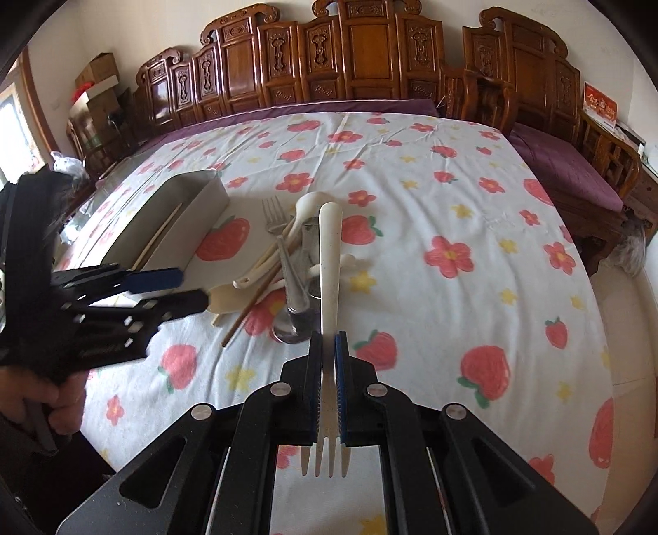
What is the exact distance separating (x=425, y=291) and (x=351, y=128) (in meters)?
0.423

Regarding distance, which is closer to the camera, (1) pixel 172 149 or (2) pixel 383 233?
(2) pixel 383 233

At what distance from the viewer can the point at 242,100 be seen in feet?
3.796

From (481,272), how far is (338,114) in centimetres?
53.6

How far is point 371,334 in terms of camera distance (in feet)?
0.676

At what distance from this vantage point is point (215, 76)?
107.4 centimetres

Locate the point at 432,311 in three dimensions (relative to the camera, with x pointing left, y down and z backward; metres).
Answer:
(-0.092, 0.038, -0.211)

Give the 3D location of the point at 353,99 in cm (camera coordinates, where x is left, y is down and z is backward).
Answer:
(-11.9, -82.8, -105.2)

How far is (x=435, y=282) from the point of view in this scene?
0.229m

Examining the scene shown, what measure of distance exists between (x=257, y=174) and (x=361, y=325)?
0.323 m

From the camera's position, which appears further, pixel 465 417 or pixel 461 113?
pixel 461 113

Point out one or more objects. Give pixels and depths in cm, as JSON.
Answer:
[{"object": "cream plastic fork", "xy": [329, 279], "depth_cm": 13.3}]

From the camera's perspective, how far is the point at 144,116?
1.290 m

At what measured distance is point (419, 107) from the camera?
873 millimetres

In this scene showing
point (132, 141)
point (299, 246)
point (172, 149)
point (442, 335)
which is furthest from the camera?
point (132, 141)

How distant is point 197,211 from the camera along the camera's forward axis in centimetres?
29.2

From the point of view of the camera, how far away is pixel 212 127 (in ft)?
3.544

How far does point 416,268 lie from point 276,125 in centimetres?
54.0
